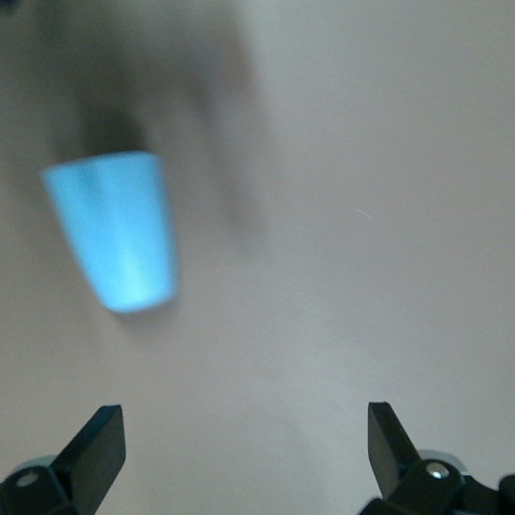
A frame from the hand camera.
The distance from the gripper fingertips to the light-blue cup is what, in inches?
Around 7.4 in to the light-blue cup.
